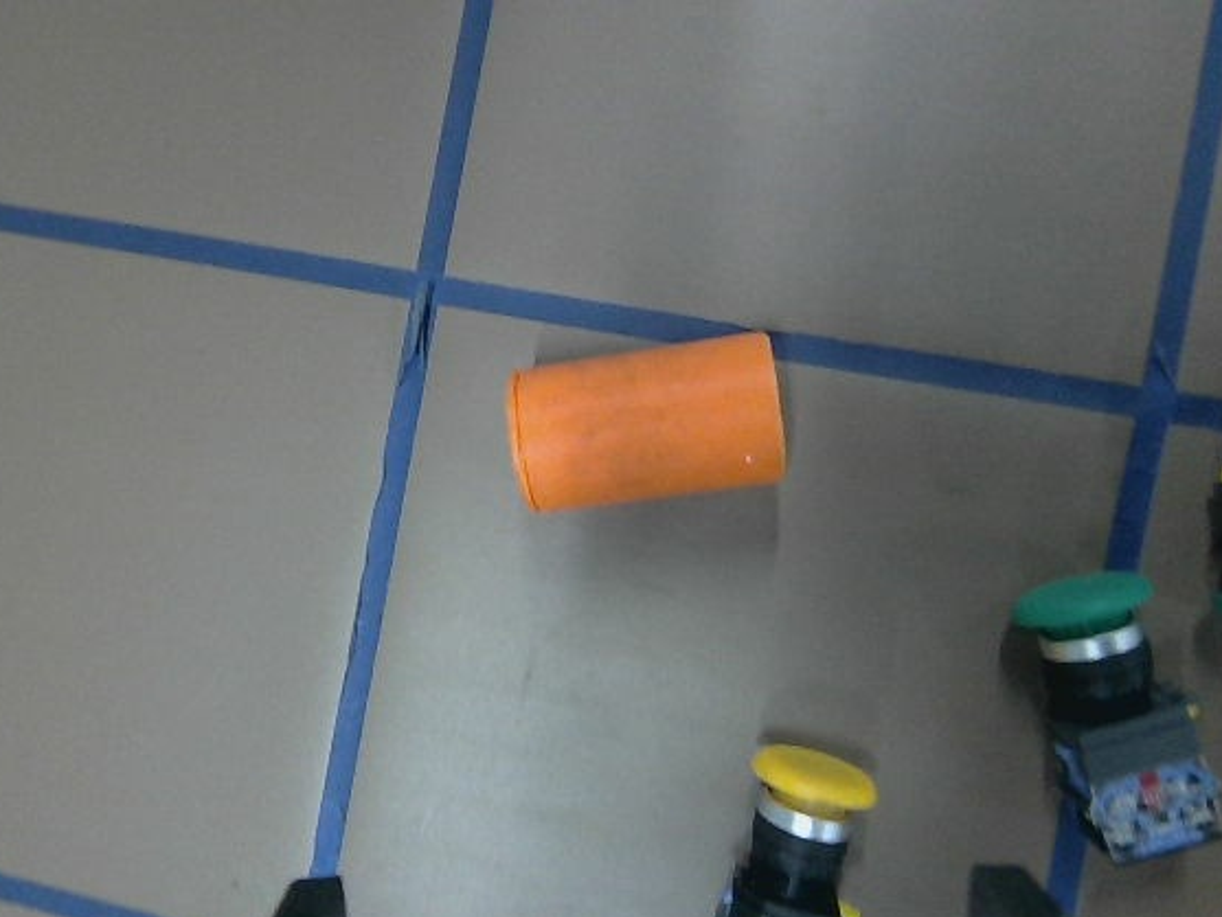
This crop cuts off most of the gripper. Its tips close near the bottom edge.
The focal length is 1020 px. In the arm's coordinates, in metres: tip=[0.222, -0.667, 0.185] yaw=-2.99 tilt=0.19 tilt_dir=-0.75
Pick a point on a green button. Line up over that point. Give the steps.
Green button: pixel (1069, 608)
Spot straight below the gripper: (678, 721)
Offset right in the image ≈ 0.114 m
Offset up in the image ≈ 0.036 m
Image right, in the arm's axes = (cos(yaw), sin(yaw)) = (cos(-2.99), sin(-2.99)) = (-0.989, -0.151)
Image up, in the arm's axes = (-sin(yaw), cos(yaw)) = (0.151, -0.989)
Move = offset right × image right + offset up × image up = 0.114 × (-0.989, -0.151) + 0.036 × (0.151, -0.989) = (-0.107, -0.053) m
Target = tip + move = (0.222, -0.667) + (-0.107, -0.053) = (0.115, -0.720) m
Length of the move = √((-0.107)² + (-0.053)²) = 0.119 m
Already lined up (within 0.02 m)? 0.119 ≥ 0.02, so no
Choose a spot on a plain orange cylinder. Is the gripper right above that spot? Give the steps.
Plain orange cylinder: pixel (683, 417)
Spot straight below the gripper: (678, 721)
Offset right in the image ≈ 0.005 m
Offset up in the image ≈ 0.094 m
Image right, in the arm's axes = (cos(yaw), sin(yaw)) = (cos(-2.99), sin(-2.99)) = (-0.989, -0.151)
Image up, in the arm's axes = (-sin(yaw), cos(yaw)) = (0.151, -0.989)
Move = offset right × image right + offset up × image up = 0.005 × (-0.989, -0.151) + 0.094 × (0.151, -0.989) = (0.009, -0.094) m
Target = tip + move = (0.222, -0.667) + (0.009, -0.094) = (0.231, -0.761) m
Length of the move = √(0.009² + (-0.094)²) = 0.094 m
Lined up (within 0.02 m)? 0.094 ≥ 0.02, so no
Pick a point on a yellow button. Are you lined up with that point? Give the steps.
Yellow button: pixel (815, 784)
Spot straight below the gripper: (678, 721)
Offset right in the image ≈ 0.041 m
Offset up in the image ≈ -0.014 m
Image right, in the arm's axes = (cos(yaw), sin(yaw)) = (cos(-2.99), sin(-2.99)) = (-0.989, -0.151)
Image up, in the arm's axes = (-sin(yaw), cos(yaw)) = (0.151, -0.989)
Move = offset right × image right + offset up × image up = 0.041 × (-0.989, -0.151) + (-0.014) × (0.151, -0.989) = (-0.043, 0.008) m
Target = tip + move = (0.222, -0.667) + (-0.043, 0.008) = (0.179, -0.659) m
Length of the move = √((-0.043)² + 0.008²) = 0.044 m
Lined up (within 0.02 m)? 0.044 ≥ 0.02, so no
